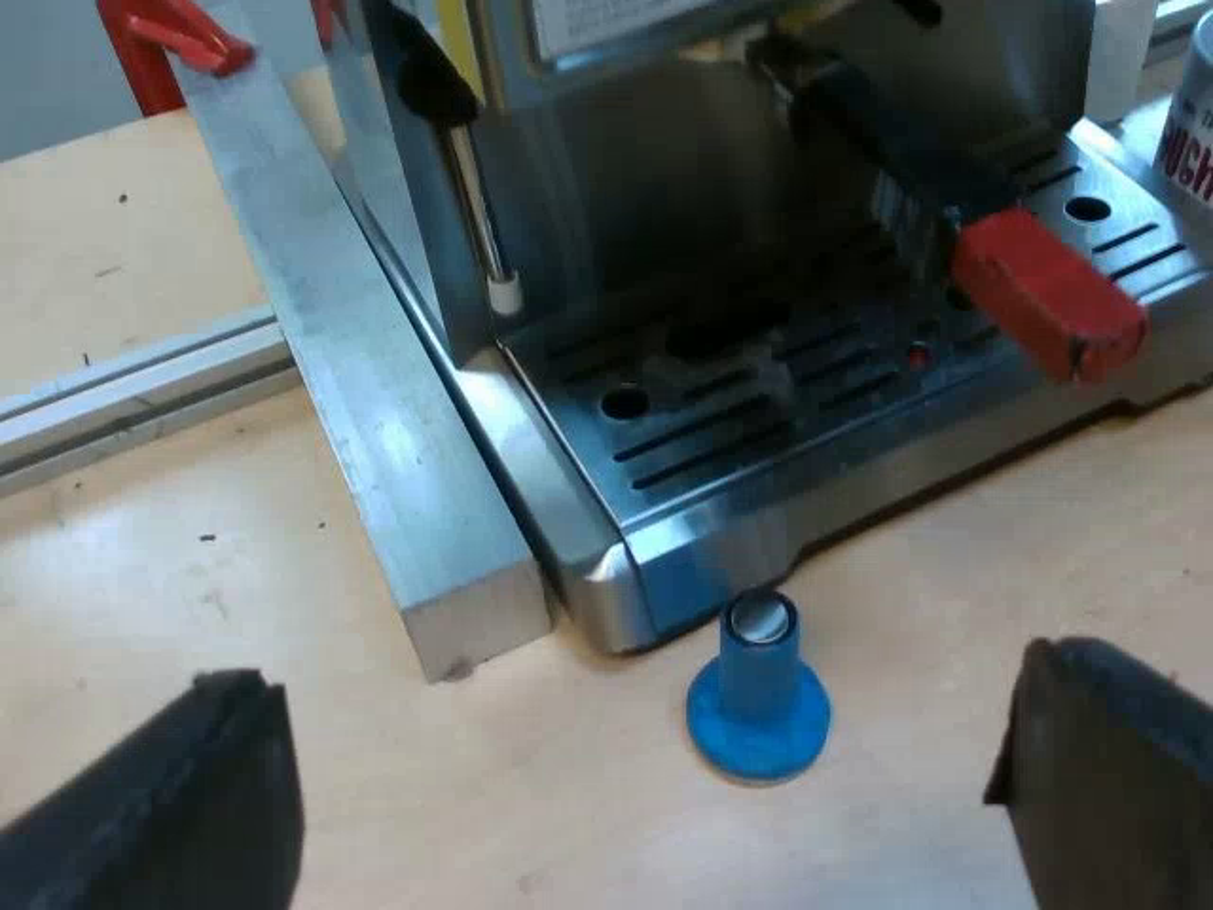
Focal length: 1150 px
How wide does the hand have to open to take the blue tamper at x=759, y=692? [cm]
4.9cm
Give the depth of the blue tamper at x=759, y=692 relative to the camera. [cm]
37.4cm
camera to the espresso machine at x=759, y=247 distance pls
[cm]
49.6cm
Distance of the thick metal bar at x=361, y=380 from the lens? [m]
0.475m
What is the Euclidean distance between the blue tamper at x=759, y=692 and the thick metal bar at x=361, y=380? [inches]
8.4in
